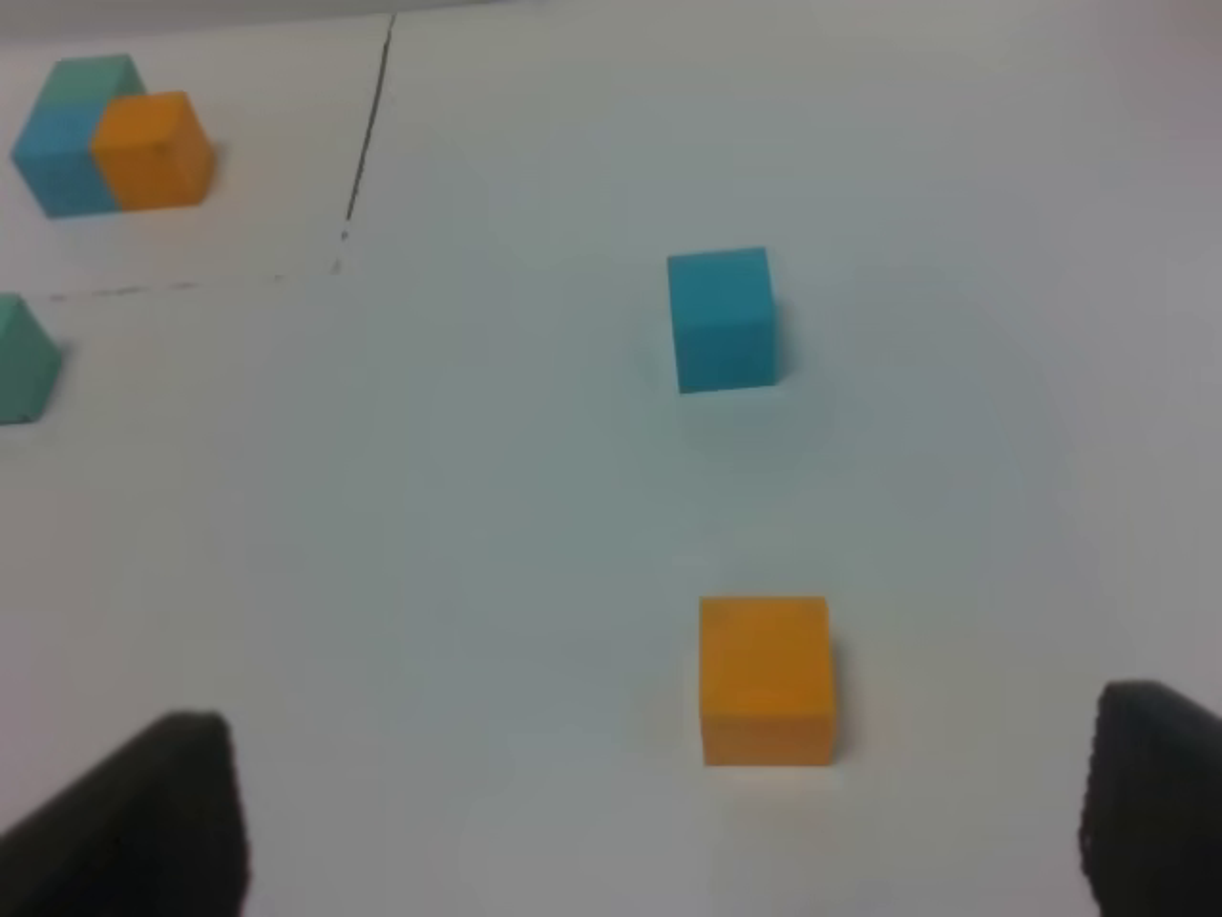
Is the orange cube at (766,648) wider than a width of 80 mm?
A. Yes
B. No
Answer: B
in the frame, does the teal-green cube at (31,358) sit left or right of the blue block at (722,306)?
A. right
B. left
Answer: B
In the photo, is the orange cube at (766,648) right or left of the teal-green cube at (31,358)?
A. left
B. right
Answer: B
